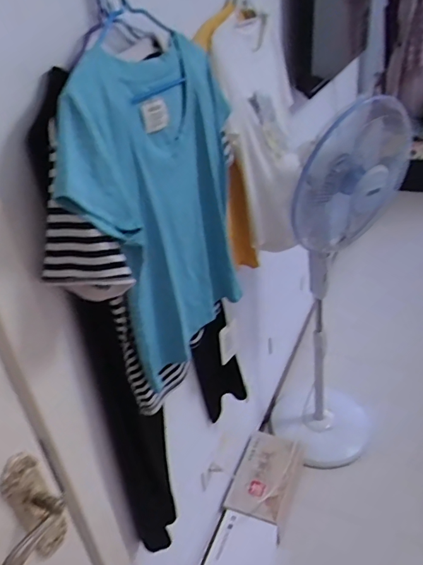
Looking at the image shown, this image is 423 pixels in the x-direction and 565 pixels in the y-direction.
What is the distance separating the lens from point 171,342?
827 mm

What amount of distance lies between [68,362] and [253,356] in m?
1.22

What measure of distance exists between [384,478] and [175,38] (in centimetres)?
174.2

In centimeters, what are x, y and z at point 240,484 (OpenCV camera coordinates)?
(10.6, 72.9, 163.7)

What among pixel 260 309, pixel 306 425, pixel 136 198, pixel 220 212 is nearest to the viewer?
pixel 136 198

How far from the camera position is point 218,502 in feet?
4.58

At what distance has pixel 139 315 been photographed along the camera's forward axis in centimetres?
72.5

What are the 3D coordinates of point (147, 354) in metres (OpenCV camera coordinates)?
(-0.108, 0.121, 0.767)

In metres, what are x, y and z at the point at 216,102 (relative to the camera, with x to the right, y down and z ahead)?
(0.010, -0.347, 0.874)

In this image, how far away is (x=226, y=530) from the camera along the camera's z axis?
4.738 ft

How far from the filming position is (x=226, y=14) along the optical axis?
1.09 m

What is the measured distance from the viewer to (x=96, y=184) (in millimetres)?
554

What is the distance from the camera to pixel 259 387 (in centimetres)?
185.4

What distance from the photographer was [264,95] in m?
1.31

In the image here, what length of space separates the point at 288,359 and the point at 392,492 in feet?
2.12

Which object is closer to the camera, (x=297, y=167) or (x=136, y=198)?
(x=136, y=198)

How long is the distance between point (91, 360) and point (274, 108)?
994 mm

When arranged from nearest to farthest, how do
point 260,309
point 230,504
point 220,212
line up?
point 220,212 < point 230,504 < point 260,309

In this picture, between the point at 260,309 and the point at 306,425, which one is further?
the point at 306,425

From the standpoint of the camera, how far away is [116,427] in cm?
84.7

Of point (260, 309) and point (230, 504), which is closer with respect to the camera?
point (230, 504)

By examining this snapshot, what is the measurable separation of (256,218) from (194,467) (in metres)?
0.75

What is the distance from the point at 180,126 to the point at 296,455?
1373 mm
